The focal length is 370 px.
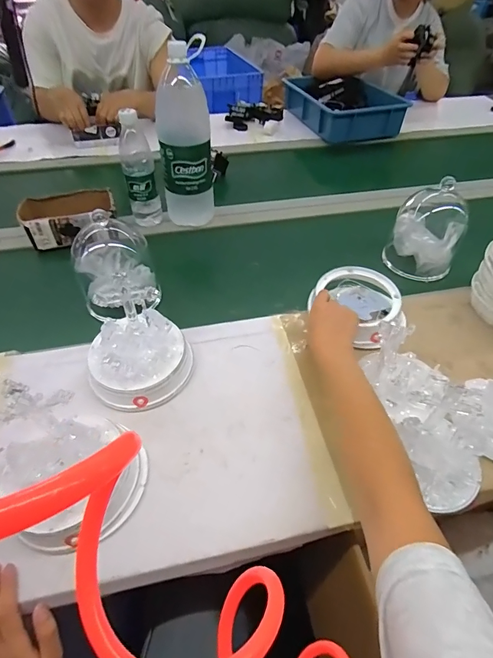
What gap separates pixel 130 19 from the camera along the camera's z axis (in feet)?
3.765

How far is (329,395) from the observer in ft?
1.500

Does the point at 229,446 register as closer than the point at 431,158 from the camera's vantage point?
Yes

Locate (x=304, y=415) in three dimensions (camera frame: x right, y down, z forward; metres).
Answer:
(0.081, 0.120, 0.519)

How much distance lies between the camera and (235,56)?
1933 mm

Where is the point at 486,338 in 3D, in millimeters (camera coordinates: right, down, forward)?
(399, 15, 619)

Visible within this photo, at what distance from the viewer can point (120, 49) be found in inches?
45.91

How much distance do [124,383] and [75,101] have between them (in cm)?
91.9

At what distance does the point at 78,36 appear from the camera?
3.652 feet

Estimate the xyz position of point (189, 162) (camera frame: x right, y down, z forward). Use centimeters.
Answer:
(-11.0, -31.8, 71.3)

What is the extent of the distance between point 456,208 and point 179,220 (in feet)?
1.786

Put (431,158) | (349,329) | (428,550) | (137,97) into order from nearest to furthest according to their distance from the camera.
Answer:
(428,550) < (349,329) < (137,97) < (431,158)

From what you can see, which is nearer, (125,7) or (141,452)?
(141,452)

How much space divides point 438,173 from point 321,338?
1.741 meters

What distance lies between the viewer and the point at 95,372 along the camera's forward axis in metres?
0.510

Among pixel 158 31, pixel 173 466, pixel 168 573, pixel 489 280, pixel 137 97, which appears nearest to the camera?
pixel 168 573

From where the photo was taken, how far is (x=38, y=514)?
0.272 feet

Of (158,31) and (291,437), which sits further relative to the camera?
(158,31)

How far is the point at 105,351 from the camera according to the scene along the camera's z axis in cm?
53.0

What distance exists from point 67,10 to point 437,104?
1242 millimetres

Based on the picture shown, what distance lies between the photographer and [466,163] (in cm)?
185.6

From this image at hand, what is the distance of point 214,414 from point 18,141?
1060 millimetres

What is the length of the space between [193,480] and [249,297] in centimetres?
46.4
